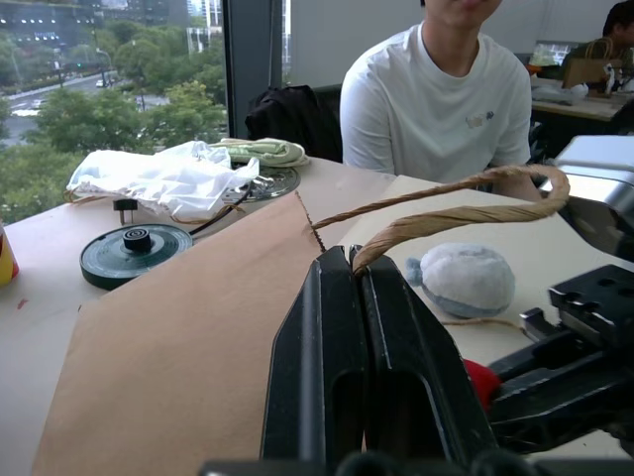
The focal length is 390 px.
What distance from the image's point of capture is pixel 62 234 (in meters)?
0.47

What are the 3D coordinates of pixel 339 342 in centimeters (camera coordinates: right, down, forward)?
(0.4, 1.6, 6.3)

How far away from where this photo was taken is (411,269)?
389 millimetres

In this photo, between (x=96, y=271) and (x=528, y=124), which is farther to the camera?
(x=528, y=124)

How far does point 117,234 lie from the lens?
0.46 metres

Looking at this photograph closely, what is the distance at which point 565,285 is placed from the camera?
0.16m

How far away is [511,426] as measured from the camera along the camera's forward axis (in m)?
0.14

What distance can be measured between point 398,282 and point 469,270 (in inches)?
11.88

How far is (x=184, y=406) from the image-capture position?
11.3 centimetres

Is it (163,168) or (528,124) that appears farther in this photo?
(528,124)

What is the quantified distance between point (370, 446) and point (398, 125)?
843mm

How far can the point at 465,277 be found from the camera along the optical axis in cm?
34.9

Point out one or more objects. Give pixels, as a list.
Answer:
- cord handle [465, 203]

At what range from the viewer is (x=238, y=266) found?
0.464 ft

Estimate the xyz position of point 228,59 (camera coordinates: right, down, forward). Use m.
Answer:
(-0.229, -0.503, 1.054)

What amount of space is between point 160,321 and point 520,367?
0.14m

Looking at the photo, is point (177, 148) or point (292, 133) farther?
point (292, 133)

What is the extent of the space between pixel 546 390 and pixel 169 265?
157 mm
